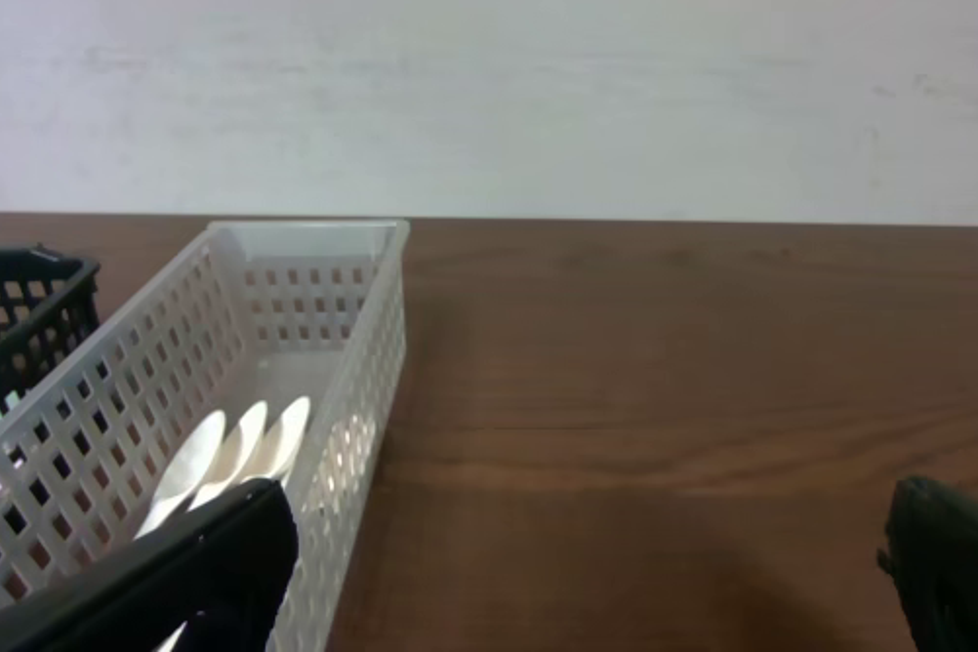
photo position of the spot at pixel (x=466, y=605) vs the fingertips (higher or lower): Lower.
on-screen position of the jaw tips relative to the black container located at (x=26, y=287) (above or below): Below.
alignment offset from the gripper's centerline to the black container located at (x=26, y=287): Left 31 cm; down 7 cm.
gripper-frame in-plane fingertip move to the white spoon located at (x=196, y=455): Left 20 cm; down 14 cm.
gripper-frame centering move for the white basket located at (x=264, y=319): Left 20 cm; down 11 cm.
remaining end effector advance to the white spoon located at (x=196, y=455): 19 cm.
